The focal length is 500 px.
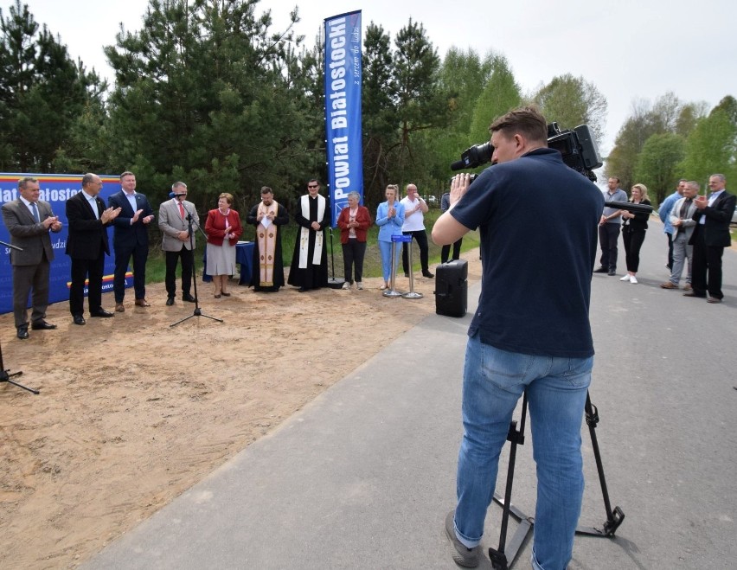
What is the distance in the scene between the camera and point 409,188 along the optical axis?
32.4 ft

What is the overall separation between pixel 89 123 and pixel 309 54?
9.37 metres

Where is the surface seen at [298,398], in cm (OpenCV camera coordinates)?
(-61, 100, 441)

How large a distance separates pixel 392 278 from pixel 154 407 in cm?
569

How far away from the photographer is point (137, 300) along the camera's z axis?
328 inches

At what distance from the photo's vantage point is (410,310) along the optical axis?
316 inches

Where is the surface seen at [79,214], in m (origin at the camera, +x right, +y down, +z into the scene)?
(-4.06, -0.98, 7.05)

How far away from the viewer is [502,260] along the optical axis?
202 cm

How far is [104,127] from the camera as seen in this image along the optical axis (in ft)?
40.9

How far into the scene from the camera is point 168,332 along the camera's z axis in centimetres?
668

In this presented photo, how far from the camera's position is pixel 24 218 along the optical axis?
6.47 metres

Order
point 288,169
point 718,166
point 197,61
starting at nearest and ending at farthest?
point 197,61, point 288,169, point 718,166

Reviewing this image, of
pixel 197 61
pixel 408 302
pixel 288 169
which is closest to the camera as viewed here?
pixel 408 302

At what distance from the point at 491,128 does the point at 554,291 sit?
0.77 metres

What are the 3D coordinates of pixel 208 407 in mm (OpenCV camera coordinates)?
(-1360, 1041, 4258)

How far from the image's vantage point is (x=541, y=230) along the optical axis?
76.5 inches

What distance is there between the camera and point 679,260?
31.4 ft

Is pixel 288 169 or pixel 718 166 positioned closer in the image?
pixel 288 169

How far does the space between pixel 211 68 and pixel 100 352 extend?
898cm

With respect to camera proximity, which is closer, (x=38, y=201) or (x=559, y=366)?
(x=559, y=366)

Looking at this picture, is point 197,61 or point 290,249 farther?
point 290,249

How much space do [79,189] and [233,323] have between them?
4.04 meters

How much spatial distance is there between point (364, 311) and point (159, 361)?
11.0 feet
